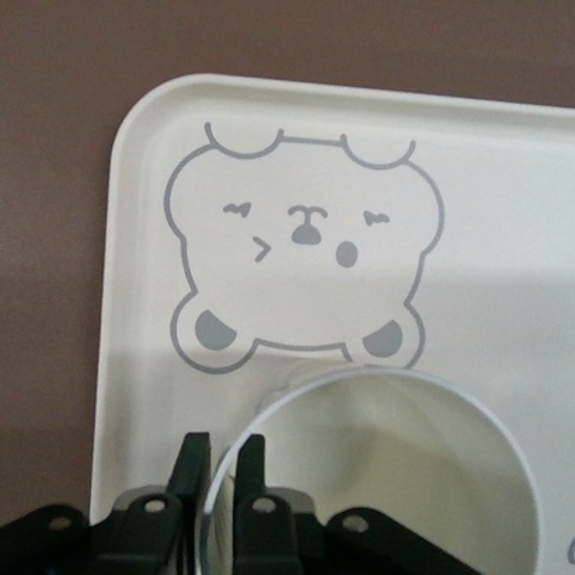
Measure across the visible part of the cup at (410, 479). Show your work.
Actual size ≈ 8.5 cm
Endpoints: (210, 487), (530, 475)
Size in pixels = √((530 − 210)² + (487 − 475)²) = 320 px
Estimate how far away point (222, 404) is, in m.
0.197
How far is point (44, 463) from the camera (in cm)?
19.4
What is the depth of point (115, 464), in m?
0.191
